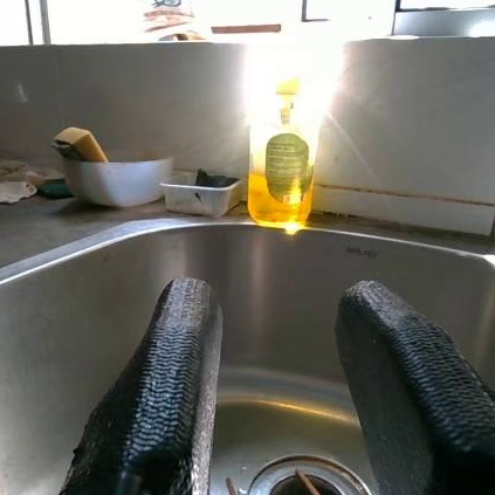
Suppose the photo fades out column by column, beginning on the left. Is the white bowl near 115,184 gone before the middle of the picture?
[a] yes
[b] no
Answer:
a
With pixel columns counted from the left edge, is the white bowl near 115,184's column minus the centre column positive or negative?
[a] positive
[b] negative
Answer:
b
